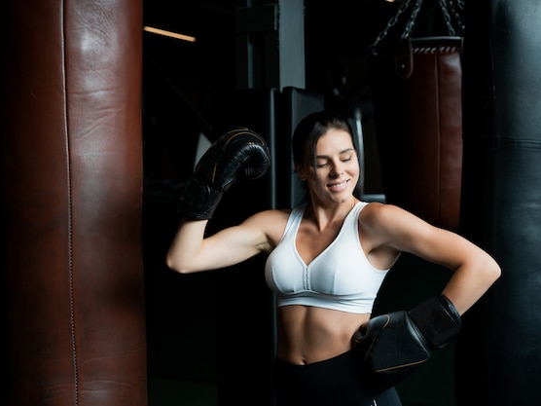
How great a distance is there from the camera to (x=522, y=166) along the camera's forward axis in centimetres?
219

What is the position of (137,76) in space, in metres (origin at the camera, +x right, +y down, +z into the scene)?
(-0.38, -0.36, 2.13)

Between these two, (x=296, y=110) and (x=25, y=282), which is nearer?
(x=25, y=282)

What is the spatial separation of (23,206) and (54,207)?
0.08 meters

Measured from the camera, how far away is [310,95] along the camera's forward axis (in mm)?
2601

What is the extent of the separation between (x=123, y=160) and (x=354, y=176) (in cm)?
64

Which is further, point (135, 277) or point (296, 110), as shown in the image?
point (296, 110)

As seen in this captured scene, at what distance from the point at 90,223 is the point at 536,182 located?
4.25ft

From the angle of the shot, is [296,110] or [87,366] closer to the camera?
[87,366]

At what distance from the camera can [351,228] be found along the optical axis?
6.36 feet

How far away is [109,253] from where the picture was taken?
79.7 inches

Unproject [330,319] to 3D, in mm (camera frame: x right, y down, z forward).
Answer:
(154, 301, 1910)

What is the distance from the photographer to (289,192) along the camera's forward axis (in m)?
2.51

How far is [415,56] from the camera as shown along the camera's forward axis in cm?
341

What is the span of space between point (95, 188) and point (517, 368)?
1.34 metres

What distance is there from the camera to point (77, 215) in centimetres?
197

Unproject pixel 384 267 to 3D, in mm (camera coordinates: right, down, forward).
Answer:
(304, 171, 1972)

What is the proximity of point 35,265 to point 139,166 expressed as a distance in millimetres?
403

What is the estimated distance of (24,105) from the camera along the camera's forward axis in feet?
6.41

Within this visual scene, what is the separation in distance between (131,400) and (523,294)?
3.88 feet

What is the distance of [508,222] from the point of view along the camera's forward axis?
219 cm
